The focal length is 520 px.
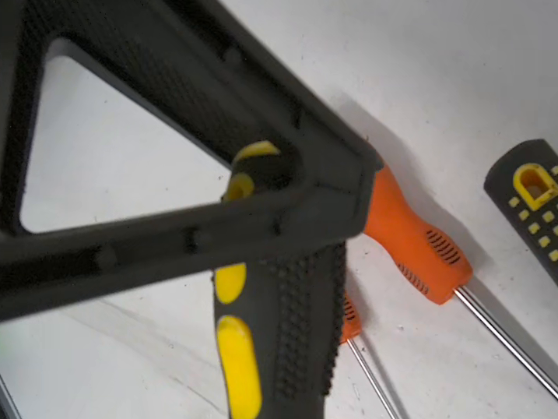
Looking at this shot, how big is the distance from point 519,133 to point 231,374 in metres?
0.174

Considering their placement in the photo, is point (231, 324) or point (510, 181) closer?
point (231, 324)

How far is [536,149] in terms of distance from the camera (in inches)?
7.54

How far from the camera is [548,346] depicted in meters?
0.196

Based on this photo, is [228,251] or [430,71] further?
[430,71]

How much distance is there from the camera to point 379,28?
0.877ft

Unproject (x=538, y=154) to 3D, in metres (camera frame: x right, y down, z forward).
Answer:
(0.091, -0.017, 0.191)

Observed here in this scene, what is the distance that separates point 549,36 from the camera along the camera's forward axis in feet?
0.739

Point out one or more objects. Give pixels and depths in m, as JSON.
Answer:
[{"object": "black-and-yellow screwdriver", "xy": [278, 408], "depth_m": 0.094}]

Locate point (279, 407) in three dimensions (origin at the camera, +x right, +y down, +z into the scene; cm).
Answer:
(0.0, 3.5, 9.4)

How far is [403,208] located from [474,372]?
6.9cm

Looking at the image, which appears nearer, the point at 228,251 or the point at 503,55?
the point at 228,251

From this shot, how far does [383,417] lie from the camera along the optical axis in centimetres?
22.0

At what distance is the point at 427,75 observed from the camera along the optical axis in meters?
0.248

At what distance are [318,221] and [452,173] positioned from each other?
6.05 inches

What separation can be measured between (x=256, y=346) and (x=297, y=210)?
2.5 cm

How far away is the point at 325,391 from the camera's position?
0.319ft

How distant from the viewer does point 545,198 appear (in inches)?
7.27
